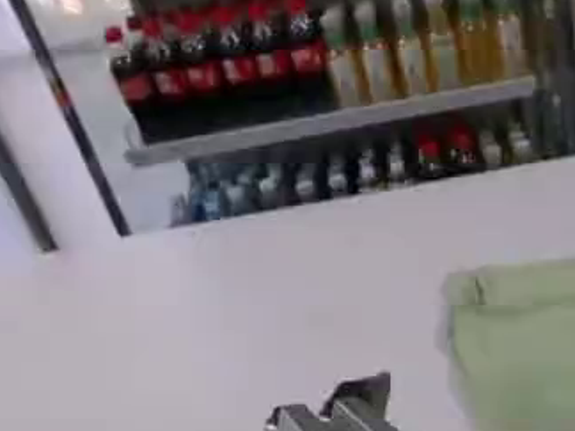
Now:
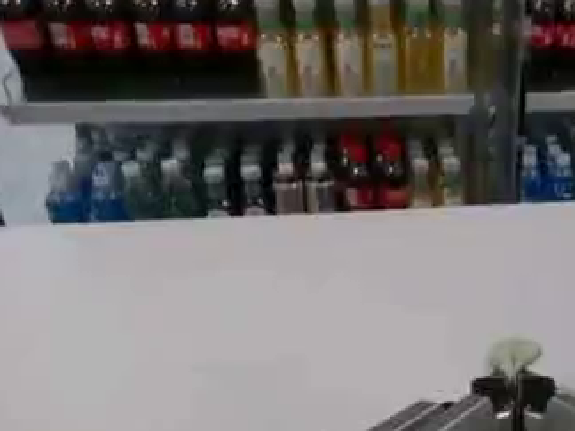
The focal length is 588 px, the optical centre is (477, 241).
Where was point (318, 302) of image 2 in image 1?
[393, 261]
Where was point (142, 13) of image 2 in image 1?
[228, 51]
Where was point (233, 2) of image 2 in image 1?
[303, 27]
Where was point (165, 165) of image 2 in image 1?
[263, 185]
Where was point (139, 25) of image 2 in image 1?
[226, 62]
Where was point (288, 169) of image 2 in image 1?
[369, 173]
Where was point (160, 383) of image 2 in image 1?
[266, 336]
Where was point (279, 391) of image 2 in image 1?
[363, 331]
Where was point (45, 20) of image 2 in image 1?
[150, 72]
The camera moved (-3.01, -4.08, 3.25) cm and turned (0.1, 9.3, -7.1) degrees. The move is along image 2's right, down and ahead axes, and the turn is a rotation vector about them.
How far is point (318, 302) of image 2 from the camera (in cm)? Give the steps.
In image 1: (393, 261)
Lens distortion: small
Without the rotation = (393, 261) rotated by (-0.1, -9.3, 7.1) degrees = (291, 246)
Shift in y = 246 − 302 = -56 px
Pixels from centre = 246 − 241 = 5 px
Depth = (focal length × move down − pixels from centre × move ahead) / shift = (588 × (-4.08) − 5 × 3.25) / (-56) = (-2399.04 − 16.25) / (-56) = -2415.29 / (-56) = 43.1 cm
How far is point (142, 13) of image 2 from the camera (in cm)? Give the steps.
In image 1: (228, 51)
Lens distortion: small
Without the rotation = (228, 51) rotated by (-0.1, -9.3, 7.1) degrees = (135, -2)
Shift in y = -2 − 13 = -15 px
Pixels from centre = -2 − 241 = -243 px
Depth = (focal length × move down − pixels from centre × move ahead) / shift = (588 × (-4.08) − (-243) × 3.25) / (-15) = (-2399.04 − (-789.75)) / (-15) = -1609.29 / (-15) = 107.3 cm
